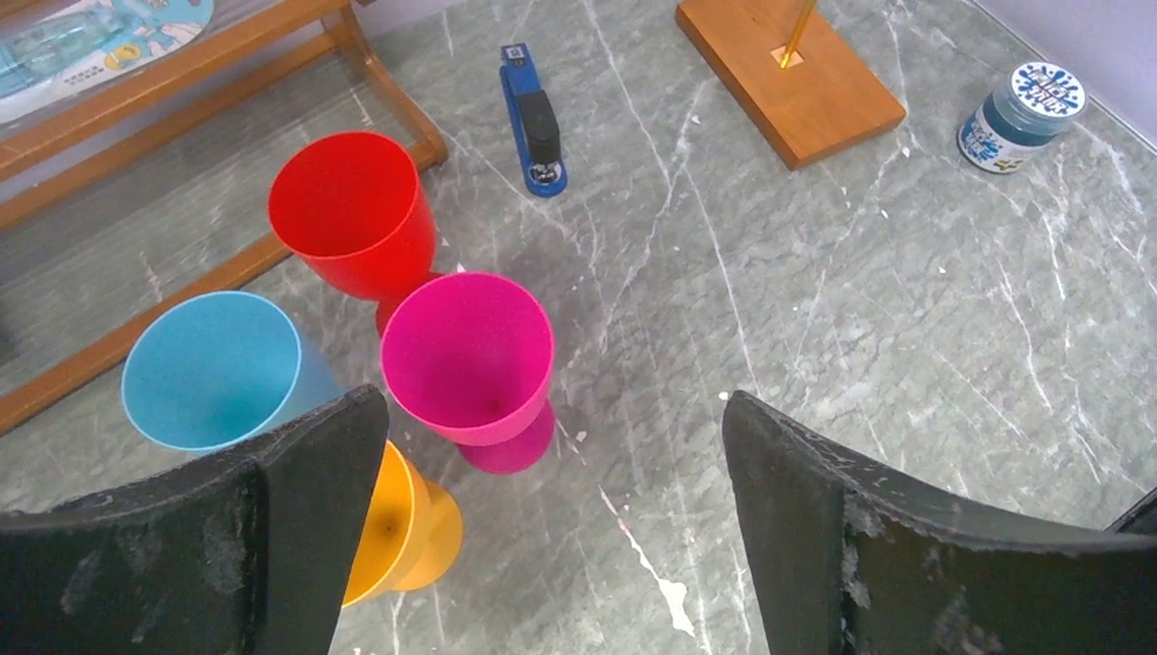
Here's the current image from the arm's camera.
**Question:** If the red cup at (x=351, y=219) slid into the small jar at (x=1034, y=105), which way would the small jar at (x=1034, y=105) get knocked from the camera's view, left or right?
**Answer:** Right

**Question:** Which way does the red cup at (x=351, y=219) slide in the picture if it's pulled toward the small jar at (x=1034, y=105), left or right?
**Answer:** Right

